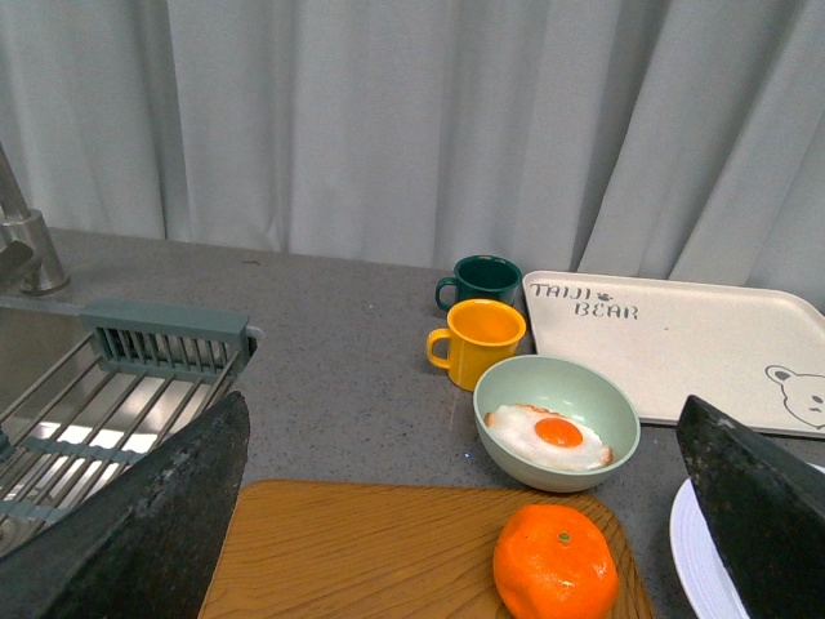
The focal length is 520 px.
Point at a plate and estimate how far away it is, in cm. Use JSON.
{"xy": [696, 561], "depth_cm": 34.5}
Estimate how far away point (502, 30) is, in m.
0.551
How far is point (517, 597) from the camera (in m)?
0.301
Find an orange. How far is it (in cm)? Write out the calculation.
Pixel: (554, 562)
Endpoints: (493, 560), (612, 560)
Size in pixels = 612 − 493 = 119 px
Physical size ≈ 7.0 cm
Depth = focal length × physical size / size in pixels = 520 × 7.0 / 119 = 30.6 cm
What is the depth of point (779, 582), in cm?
7.5
